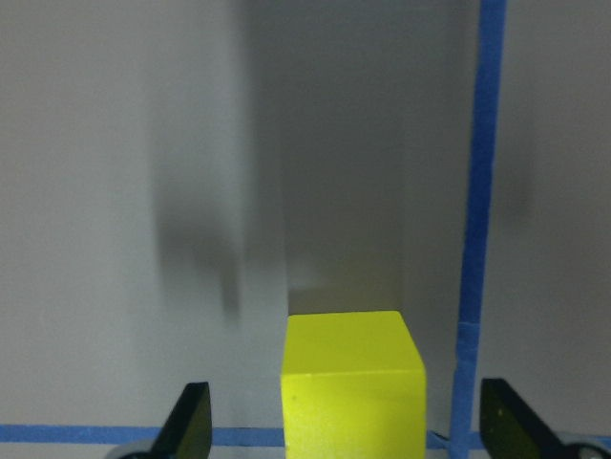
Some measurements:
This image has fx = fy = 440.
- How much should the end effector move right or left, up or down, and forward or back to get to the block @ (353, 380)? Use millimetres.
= right: 3, then up: 8, then back: 9
